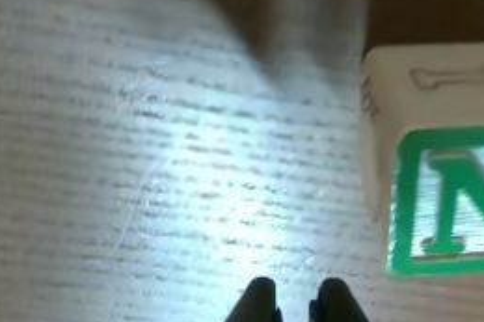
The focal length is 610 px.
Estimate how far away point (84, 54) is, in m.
0.112
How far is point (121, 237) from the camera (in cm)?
13.3
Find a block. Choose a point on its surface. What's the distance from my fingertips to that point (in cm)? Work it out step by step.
Where the fingertips would meet: at (284, 313), depth ~ 9.5 cm
Block: at (470, 133), depth ~ 9.0 cm
Forward = object depth - fingertip depth = 9.0 - 9.5 = -0.5 cm
Right of the fingertips ~ 2.8 cm
Down from the fingertips ~ -2.9 cm
Straight-line distance = sqrt(forward**2 + right**2 + down**2) = sqrt((-0.5)**2 + 2.8**2 + (-2.9)**2) = 4.1 cm
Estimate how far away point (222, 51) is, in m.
0.114
